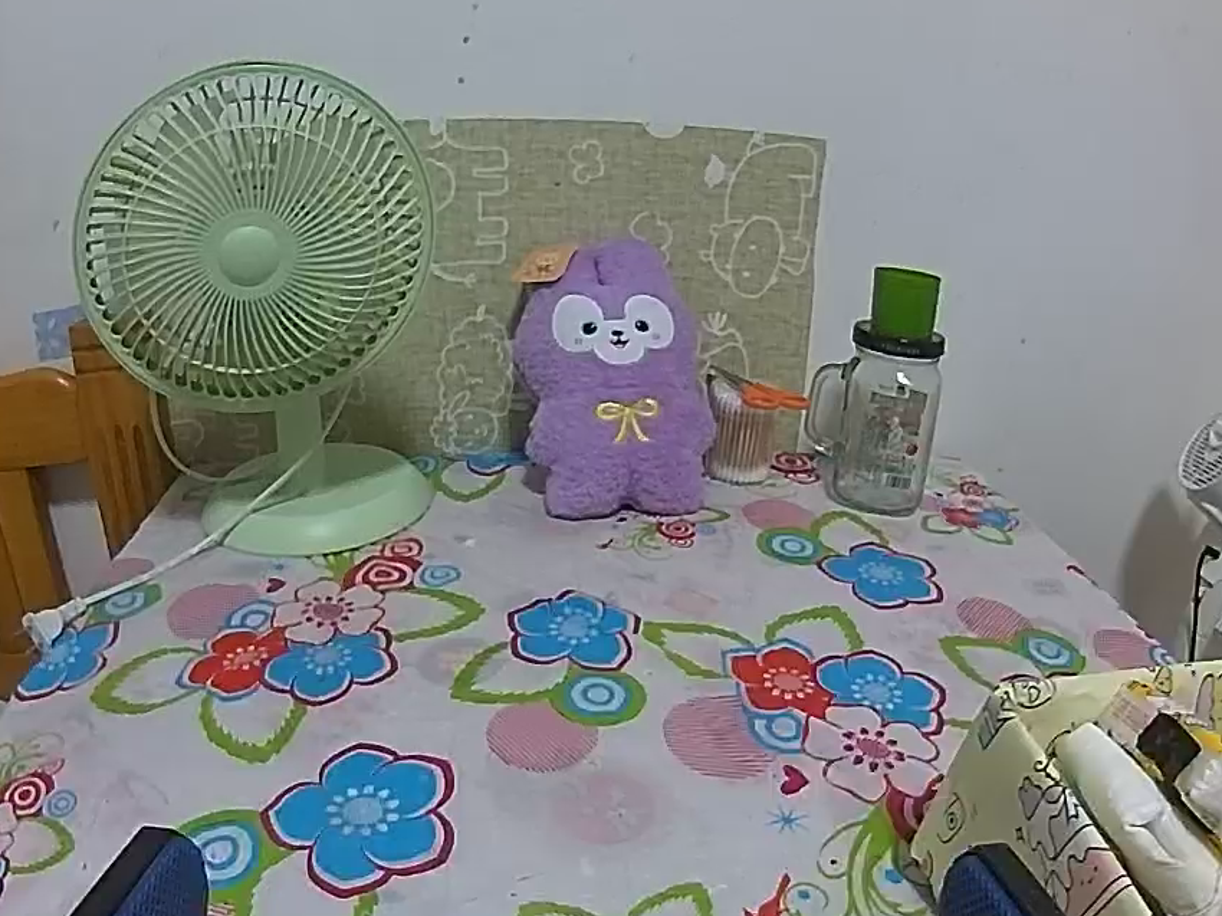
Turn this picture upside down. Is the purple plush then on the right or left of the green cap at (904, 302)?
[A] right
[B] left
A
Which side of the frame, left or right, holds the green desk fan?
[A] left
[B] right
A
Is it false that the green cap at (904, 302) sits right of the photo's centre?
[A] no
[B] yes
A
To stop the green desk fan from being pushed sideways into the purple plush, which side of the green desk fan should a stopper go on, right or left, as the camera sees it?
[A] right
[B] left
A
